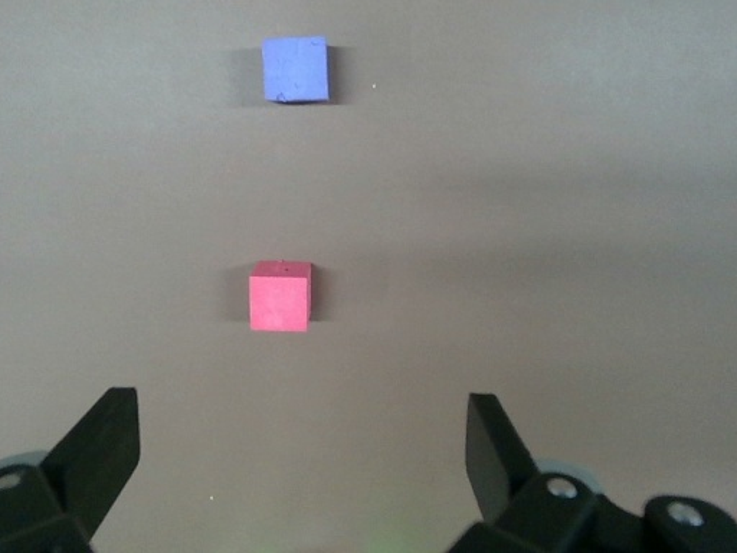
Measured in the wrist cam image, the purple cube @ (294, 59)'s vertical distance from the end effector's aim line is 177 millimeters up.
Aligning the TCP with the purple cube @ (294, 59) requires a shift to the left.
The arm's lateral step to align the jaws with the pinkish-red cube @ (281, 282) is 50 millimeters left.
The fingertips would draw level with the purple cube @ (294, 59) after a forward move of 392 millimeters.
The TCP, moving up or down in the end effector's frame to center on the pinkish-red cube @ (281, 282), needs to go 46 millimeters down.
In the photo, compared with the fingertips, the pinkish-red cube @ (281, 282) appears higher.
